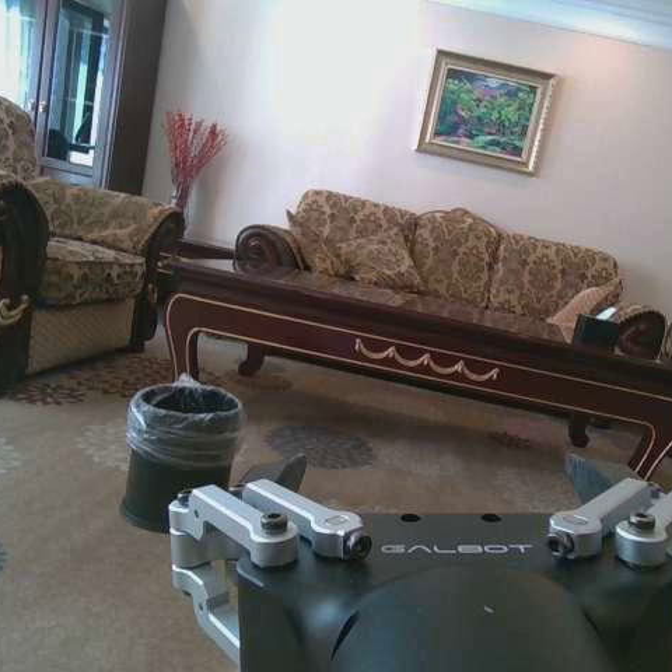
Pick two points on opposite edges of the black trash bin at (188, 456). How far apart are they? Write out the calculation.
Real size ~ 20.1 cm
Edge pixels: (130, 452), (231, 460)
Size in pixels = sqrt((231 - 130)**2 + (460 - 452)**2) = 101 px
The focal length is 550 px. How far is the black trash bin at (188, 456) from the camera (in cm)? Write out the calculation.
Depth = focal length * real size / size in pixels = 550 * 20.1 / 101 = 109.5 cm
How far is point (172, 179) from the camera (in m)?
3.569
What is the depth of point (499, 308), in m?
3.334
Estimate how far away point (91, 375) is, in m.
2.015
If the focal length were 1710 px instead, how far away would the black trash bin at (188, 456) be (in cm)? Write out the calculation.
Depth = focal length * real size / size in pixels = 1710 * 20.1 / 101 = 340.3 cm
